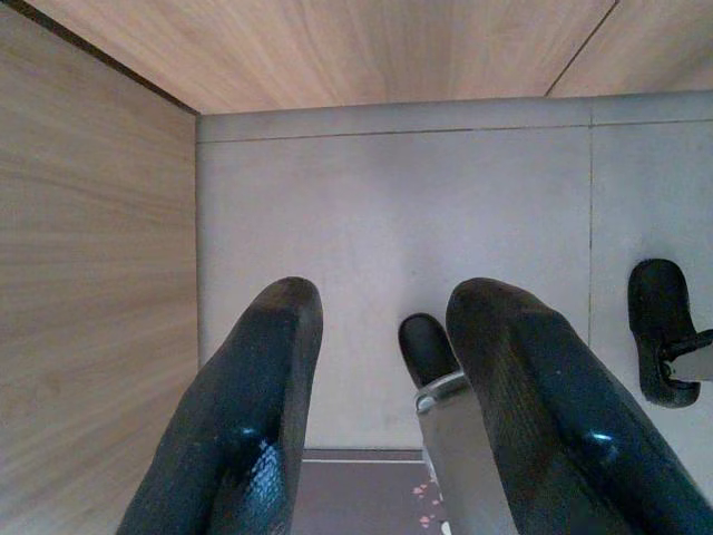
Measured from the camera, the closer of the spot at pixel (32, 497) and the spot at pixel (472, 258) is the spot at pixel (32, 497).
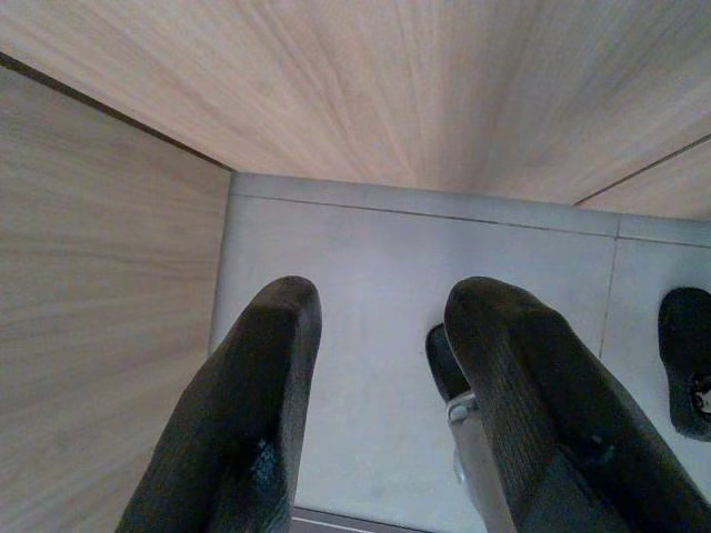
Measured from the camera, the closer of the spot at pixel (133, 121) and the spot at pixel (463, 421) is the spot at pixel (463, 421).
